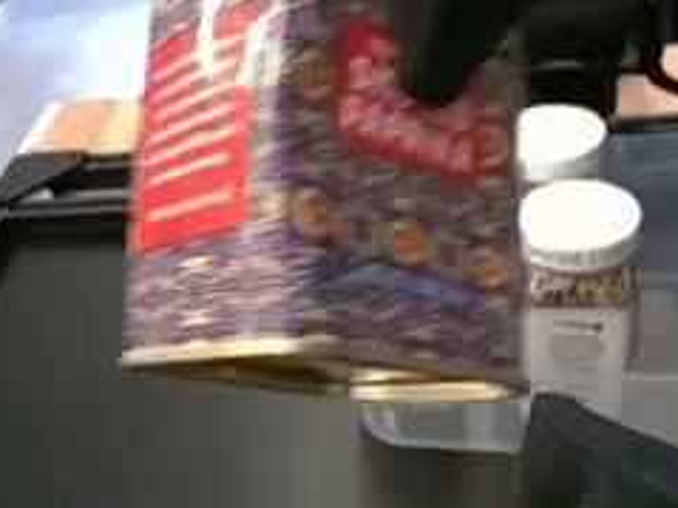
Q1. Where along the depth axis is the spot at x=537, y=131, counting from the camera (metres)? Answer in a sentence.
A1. The depth of the spot at x=537, y=131 is 0.448 m.

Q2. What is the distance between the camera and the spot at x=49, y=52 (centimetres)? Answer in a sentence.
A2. The spot at x=49, y=52 is at a depth of 305.8 cm.

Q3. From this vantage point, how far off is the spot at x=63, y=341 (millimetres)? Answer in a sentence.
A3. The spot at x=63, y=341 lies at roughly 537 mm from the camera.

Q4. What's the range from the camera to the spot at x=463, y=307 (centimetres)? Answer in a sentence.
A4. The depth of the spot at x=463, y=307 is 15.8 cm.

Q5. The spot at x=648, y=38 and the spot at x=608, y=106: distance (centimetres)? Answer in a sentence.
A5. The spot at x=648, y=38 and the spot at x=608, y=106 sit about 4.1 cm from each other.

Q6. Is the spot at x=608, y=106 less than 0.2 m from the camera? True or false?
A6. False.

